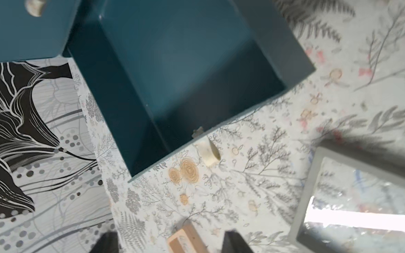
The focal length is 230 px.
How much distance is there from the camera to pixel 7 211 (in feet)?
1.633

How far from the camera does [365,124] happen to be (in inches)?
8.53

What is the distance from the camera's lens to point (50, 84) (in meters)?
0.600

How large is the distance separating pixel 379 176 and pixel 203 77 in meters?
0.160

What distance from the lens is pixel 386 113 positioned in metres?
0.206

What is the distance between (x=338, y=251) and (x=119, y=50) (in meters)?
0.315

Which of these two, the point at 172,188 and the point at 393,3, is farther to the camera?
the point at 172,188

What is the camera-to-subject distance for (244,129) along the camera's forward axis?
0.289 metres

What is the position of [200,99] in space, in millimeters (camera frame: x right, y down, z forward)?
(-3, -25, 228)

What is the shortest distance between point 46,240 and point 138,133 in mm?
512

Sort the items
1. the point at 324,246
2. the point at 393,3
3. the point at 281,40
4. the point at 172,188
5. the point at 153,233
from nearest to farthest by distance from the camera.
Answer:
the point at 281,40 → the point at 393,3 → the point at 324,246 → the point at 172,188 → the point at 153,233

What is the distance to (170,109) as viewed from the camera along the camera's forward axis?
25.8 cm

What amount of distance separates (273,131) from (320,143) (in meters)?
0.049

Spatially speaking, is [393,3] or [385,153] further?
[385,153]

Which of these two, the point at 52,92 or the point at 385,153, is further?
the point at 52,92

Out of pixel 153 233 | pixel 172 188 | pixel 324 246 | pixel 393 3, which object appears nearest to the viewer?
pixel 393 3

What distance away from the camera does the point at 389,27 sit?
19.1cm

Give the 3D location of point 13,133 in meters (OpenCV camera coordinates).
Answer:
(-0.480, 0.018, 0.522)

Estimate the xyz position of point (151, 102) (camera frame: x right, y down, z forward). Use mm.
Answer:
(-63, -28, 273)

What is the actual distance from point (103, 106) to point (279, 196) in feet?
0.727

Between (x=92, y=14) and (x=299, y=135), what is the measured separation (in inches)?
10.72

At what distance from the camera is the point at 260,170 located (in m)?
0.290

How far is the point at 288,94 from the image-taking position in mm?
248
